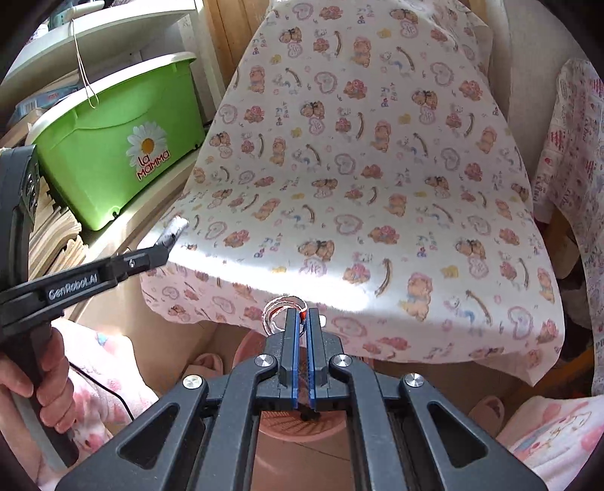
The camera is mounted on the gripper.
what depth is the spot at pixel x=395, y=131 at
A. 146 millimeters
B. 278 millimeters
B. 278 millimeters

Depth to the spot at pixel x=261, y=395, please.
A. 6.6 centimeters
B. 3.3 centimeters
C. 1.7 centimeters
A. 6.6 centimeters

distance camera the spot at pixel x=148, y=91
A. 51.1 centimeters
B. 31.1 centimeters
B. 31.1 centimeters

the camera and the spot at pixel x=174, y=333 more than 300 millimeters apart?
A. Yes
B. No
A. Yes

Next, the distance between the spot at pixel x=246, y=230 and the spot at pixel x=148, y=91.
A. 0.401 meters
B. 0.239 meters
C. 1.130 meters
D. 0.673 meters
A. 0.401 meters

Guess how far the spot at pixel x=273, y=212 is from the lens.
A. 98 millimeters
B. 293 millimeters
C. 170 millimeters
B. 293 millimeters

